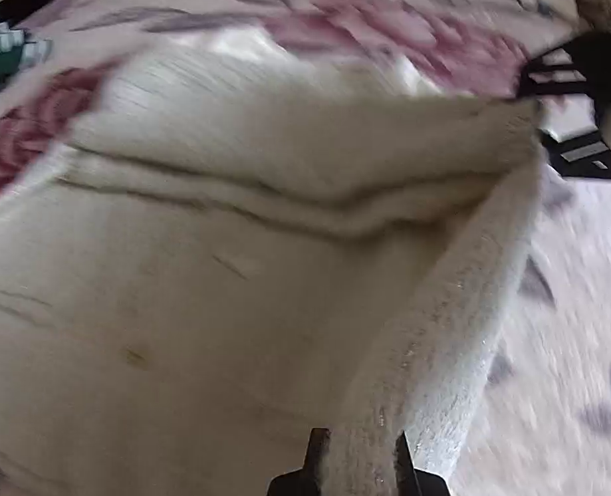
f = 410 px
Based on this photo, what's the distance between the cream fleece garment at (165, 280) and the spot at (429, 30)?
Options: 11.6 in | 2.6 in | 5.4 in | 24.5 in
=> 24.5 in
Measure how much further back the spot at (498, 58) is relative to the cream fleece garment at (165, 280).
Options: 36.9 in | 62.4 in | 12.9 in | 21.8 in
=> 12.9 in
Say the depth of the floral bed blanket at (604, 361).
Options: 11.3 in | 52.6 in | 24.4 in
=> 11.3 in
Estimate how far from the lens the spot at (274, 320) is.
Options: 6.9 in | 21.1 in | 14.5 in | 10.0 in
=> 10.0 in
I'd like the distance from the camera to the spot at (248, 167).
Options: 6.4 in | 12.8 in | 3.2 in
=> 12.8 in
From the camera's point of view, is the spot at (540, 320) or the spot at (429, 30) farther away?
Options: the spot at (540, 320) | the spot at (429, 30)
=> the spot at (429, 30)
